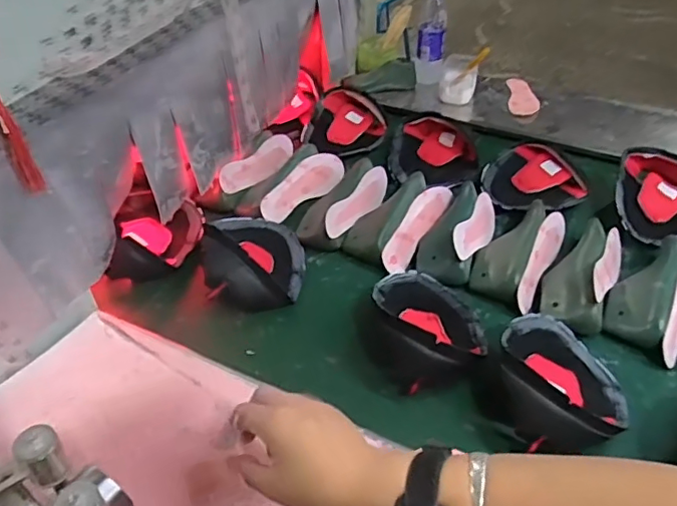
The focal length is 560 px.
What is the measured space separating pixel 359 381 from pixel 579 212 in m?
0.58

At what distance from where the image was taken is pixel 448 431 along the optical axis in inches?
28.76

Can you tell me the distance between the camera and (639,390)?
0.77m

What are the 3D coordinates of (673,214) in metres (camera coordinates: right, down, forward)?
(0.603, -0.069, 1.013)

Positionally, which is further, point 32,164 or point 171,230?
point 171,230

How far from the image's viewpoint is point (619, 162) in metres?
1.05

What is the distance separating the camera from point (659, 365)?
0.78 m

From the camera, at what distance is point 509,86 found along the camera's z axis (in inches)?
54.71

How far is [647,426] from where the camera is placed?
72.1cm

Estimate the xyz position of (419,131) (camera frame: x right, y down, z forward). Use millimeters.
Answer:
(175, -261, 1209)

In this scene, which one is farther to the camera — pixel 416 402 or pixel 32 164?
pixel 416 402

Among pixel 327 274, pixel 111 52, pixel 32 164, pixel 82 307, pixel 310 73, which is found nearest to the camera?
pixel 32 164

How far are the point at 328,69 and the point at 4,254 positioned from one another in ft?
2.76

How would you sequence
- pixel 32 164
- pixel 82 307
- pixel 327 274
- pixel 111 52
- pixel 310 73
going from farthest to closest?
pixel 310 73
pixel 327 274
pixel 82 307
pixel 111 52
pixel 32 164

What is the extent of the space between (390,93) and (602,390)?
890mm

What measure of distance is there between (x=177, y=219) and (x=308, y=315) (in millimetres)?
329

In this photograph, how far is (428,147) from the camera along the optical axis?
3.806 ft

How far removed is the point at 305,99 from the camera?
50.48 inches

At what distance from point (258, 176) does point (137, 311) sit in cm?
35.8

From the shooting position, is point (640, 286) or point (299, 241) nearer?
point (640, 286)

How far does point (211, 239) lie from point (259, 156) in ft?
1.07

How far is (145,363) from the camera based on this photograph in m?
0.75

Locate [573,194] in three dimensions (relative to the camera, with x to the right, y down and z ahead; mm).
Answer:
(439, -109, 1052)
